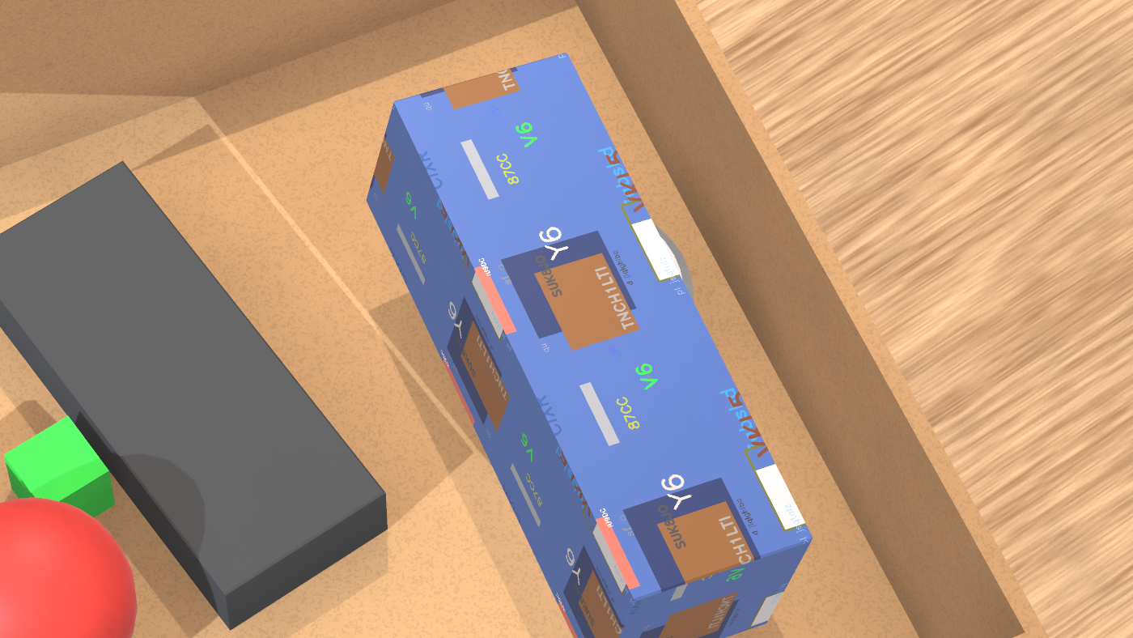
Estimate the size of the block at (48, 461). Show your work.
Real size ≈ 3.1 cm
Opposite edges: (34, 437), (76, 506)
Apparent size = sqrt((76 - 34)^2 + (506 - 437)^2) = 81 px
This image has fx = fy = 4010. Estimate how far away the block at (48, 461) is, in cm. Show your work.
Distance from the camera = focal length * real size / apparent size = 4010 * 3.1 / 81 = 153.5 cm
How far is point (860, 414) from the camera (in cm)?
146.5
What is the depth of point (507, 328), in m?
1.430
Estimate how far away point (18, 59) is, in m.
1.534
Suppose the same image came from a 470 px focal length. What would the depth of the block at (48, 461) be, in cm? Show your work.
Distance from the camera = focal length * real size / apparent size = 470 * 3.1 / 81 = 18.0 cm
